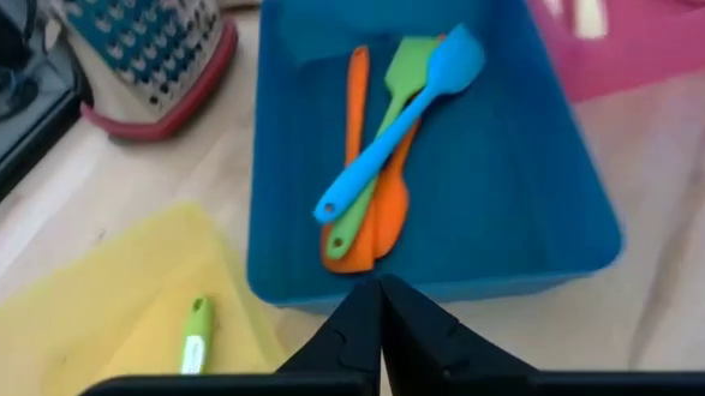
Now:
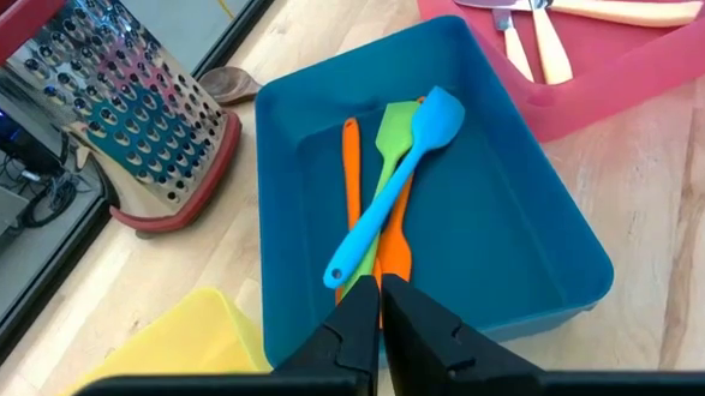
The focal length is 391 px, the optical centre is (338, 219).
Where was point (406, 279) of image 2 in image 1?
[400, 223]
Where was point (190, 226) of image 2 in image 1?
[171, 137]
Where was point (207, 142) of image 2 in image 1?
[199, 46]
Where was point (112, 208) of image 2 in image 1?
[83, 104]
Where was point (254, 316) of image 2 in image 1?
[233, 241]
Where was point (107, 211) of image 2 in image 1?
[77, 109]
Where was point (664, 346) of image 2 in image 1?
[644, 318]
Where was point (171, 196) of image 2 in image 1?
[153, 100]
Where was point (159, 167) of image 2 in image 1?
[142, 64]
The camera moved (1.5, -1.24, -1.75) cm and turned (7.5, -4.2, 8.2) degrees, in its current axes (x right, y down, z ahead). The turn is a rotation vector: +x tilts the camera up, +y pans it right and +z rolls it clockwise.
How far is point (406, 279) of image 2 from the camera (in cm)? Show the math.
Same point in image 1: (400, 223)
Lens distortion: small
Corrected for the turn = (400, 223) rotated by (-7.5, 4.2, -8.2) degrees = (434, 264)
Shift in x = 434 − 406 = 28 px
Pixels from centre = 434 − 338 = 96 px
Depth = (focal length × move right − pixels from centre × move ahead) / shift = (391 × 1.5 − 96 × (-1.75)) / 28 = (586.5 − (-168)) / 28 = 754.5 / 28 = 26.9 cm
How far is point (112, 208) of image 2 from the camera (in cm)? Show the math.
Same point in image 1: (83, 104)
Lens distortion: small
Corrected for the turn = (83, 104) rotated by (-7.5, 4.2, -8.2) degrees = (118, 194)
Shift in y = 194 − 208 = -14 px
Pixels from centre = 194 − 219 = -25 px
Depth = (focal length × move down − pixels from centre × move ahead) / shift = (391 × (-1.24) − (-25) × (-1.75)) / (-14) = (-484.84 − 43.75) / (-14) = -528.59 / (-14) = 37.8 cm
